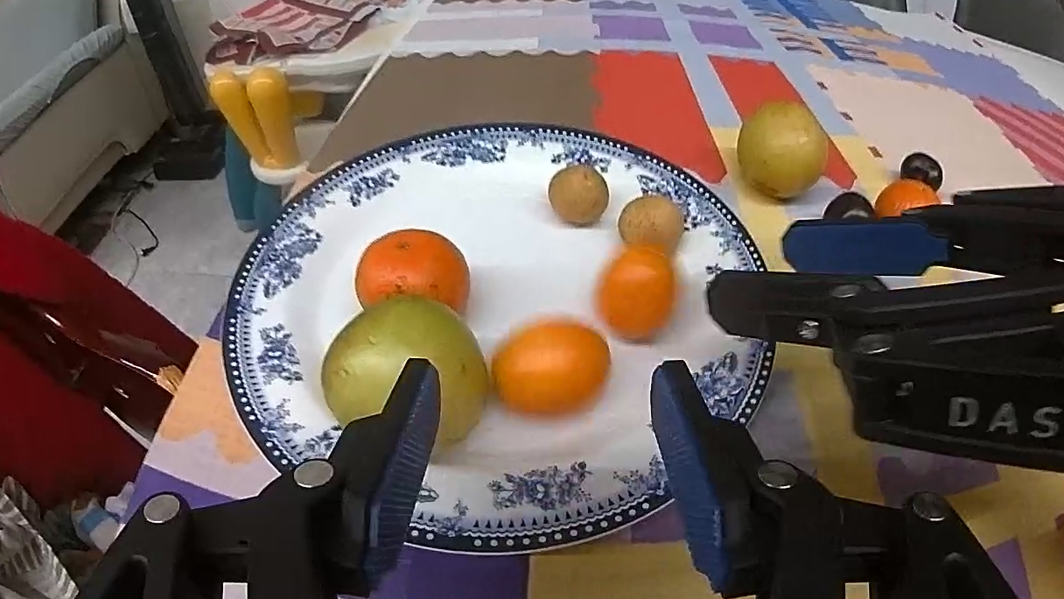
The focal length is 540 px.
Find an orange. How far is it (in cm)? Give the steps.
Position in the image: (417, 263)
Edges: (357, 266), (468, 272)
Size in the image = sqrt((468 - 357)^2 + (272 - 266)^2) = 111 px
Actual size: about 3.9 cm
Distance = focal length * actual size / size in the image = 540 * 3.9 / 111 = 19.0 cm
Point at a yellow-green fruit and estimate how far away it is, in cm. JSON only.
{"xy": [781, 144], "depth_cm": 23.8}
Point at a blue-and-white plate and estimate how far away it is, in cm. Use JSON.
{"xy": [524, 484], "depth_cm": 14.3}
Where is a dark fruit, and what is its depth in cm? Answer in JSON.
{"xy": [918, 165], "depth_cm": 25.6}
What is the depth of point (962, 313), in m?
0.08
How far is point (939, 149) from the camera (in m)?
0.31
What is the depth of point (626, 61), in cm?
39.3
